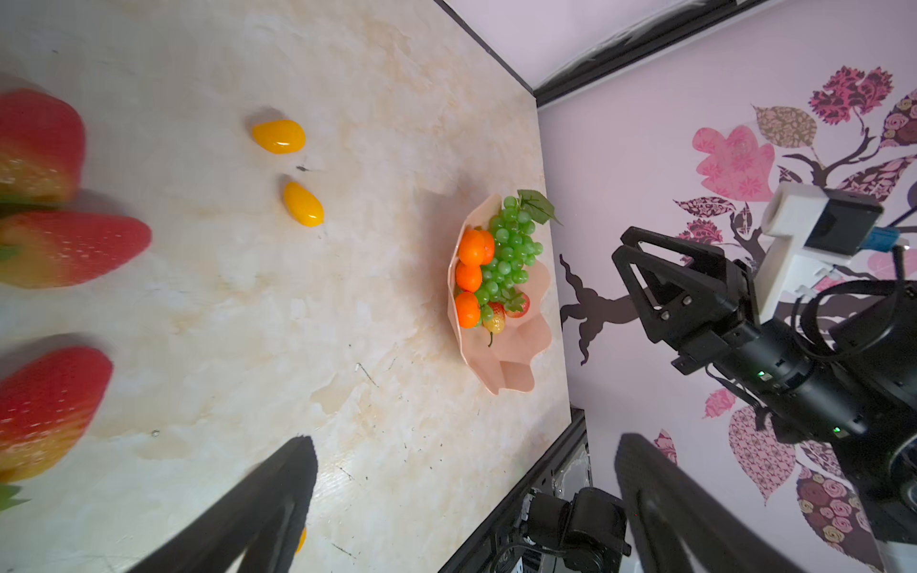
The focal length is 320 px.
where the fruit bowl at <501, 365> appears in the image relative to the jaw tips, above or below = above
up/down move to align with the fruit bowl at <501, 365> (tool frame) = down: 223 mm
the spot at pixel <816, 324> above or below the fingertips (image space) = above
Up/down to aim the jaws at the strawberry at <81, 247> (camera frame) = up
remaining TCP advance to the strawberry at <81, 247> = 84 mm
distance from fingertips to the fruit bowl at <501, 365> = 369 mm
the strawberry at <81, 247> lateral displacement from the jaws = left: 188 mm
